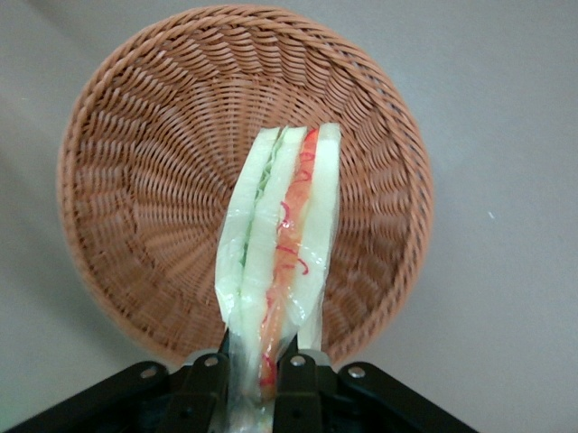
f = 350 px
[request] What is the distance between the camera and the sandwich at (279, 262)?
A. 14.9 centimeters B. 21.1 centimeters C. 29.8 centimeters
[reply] A. 14.9 centimeters
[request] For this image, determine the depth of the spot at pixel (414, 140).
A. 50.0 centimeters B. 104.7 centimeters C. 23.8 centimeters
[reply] C. 23.8 centimeters
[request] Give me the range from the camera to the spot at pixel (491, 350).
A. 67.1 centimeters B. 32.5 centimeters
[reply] B. 32.5 centimeters
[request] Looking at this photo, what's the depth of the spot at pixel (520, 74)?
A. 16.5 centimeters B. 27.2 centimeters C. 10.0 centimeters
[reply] B. 27.2 centimeters
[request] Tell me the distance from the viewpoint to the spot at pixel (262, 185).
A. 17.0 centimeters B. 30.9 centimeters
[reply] A. 17.0 centimeters
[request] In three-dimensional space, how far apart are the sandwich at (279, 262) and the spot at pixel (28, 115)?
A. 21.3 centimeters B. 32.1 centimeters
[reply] B. 32.1 centimeters
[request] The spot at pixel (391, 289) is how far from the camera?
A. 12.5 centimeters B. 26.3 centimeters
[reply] B. 26.3 centimeters
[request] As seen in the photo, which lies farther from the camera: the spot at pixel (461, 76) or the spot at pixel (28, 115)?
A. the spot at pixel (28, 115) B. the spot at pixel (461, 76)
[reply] A. the spot at pixel (28, 115)
